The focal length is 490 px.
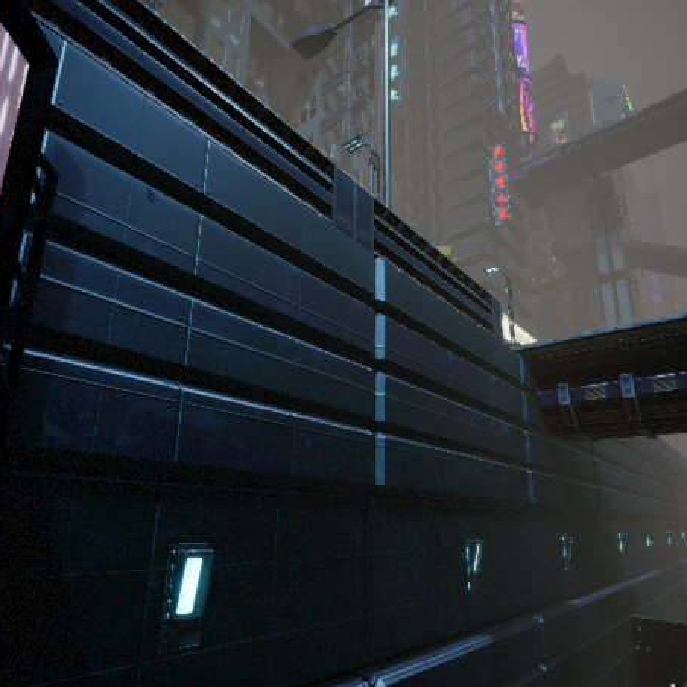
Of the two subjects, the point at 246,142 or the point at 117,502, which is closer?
the point at 117,502

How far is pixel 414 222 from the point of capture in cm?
5296

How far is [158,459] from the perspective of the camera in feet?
13.7

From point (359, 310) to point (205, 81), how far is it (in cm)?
344

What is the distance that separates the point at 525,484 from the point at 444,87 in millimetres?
54344

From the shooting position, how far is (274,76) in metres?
37.6

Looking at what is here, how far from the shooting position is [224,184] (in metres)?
5.52

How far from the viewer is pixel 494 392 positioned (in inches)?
410

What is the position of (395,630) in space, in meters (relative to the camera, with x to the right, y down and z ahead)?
(0.74, 4.06, 6.55)

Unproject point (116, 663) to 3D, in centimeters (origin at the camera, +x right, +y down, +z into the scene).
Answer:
(-186, 263, 369)

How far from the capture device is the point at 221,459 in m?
4.67

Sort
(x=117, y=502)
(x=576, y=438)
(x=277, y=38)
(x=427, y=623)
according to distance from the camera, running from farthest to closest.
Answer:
(x=277, y=38)
(x=576, y=438)
(x=427, y=623)
(x=117, y=502)

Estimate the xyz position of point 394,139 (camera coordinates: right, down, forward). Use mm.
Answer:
(5683, -22922, 58100)

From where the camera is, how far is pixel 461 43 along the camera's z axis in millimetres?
55069

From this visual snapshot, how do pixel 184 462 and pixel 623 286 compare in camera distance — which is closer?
pixel 184 462

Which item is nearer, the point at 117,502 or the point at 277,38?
the point at 117,502

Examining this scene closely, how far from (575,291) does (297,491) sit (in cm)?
7143

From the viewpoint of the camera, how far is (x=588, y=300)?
6680cm

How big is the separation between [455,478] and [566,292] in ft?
205

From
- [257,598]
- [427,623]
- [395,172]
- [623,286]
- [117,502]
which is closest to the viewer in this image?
[117,502]

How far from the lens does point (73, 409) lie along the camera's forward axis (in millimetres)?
3713

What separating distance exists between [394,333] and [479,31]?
58.0 meters

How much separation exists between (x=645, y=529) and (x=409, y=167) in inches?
1585
